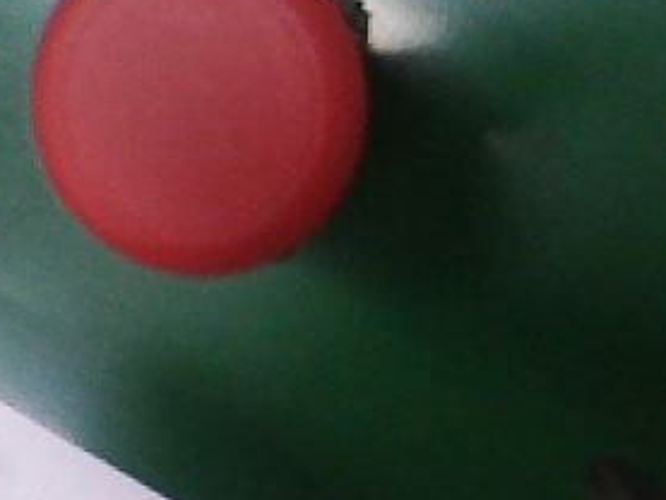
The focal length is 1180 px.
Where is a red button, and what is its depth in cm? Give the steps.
Pixel: (198, 99)
Edges: (32, 102), (364, 102)
Apparent size = 364 − 32 = 332 px
Physical size ≈ 3.1 cm
Distance = focal length × physical size ÷ apparent size = 1180 × 3.1 ÷ 332 = 11.0 cm
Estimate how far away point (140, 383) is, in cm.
21.2
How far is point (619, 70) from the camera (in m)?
0.194
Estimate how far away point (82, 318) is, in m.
0.212
